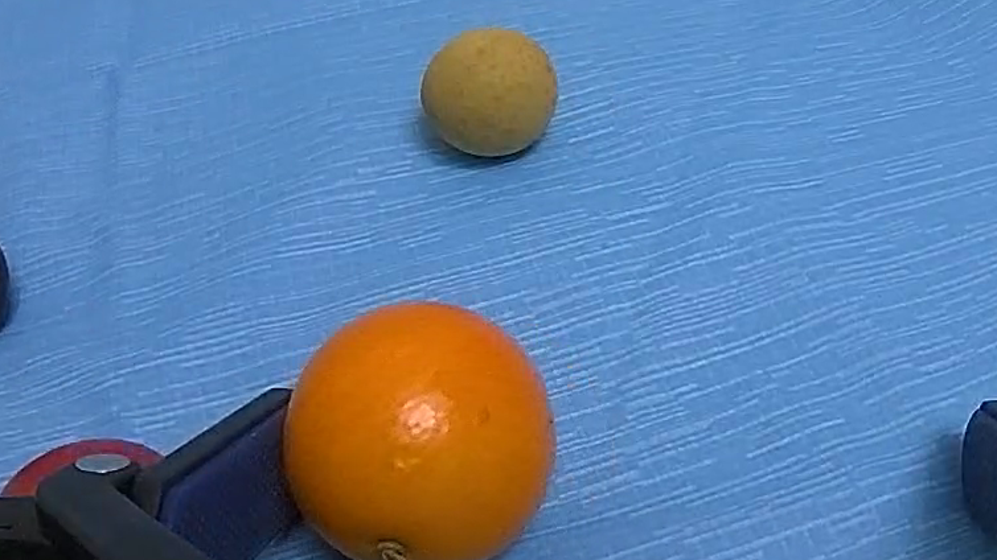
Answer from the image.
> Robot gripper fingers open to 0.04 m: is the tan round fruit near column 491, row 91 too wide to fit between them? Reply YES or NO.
NO
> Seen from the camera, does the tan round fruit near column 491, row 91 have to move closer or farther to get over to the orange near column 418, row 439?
closer
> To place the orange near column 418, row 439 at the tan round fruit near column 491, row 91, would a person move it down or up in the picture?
up
